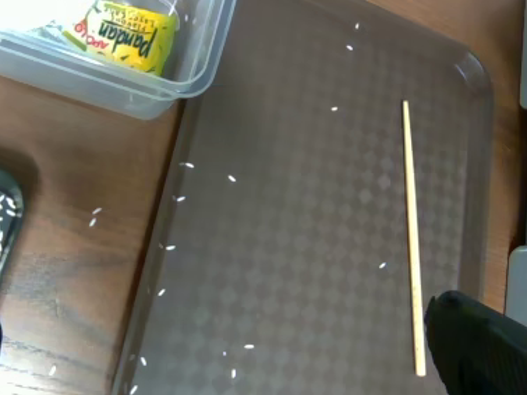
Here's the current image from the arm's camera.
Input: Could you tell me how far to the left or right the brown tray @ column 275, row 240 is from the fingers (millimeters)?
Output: About 48 millimeters right.
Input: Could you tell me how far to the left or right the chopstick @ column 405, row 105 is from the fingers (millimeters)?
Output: About 179 millimeters right.
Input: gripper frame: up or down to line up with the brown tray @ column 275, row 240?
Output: Move down.
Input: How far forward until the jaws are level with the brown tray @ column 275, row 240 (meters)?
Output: The brown tray @ column 275, row 240 is 0.224 meters ahead.
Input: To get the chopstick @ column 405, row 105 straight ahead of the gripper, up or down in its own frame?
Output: It's down in the gripper's frame.
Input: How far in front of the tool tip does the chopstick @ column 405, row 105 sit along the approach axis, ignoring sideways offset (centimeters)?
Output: Estimated 33.6 centimeters.
